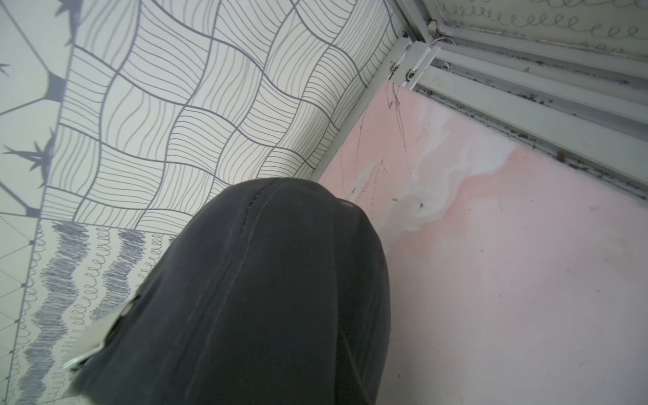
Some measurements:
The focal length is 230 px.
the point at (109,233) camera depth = 28.2 centimetres
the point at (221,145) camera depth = 28.1 centimetres
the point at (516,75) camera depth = 20.1 centimetres
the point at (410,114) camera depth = 24.6 centimetres
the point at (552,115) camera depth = 17.1 centimetres
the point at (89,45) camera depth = 18.9 centimetres
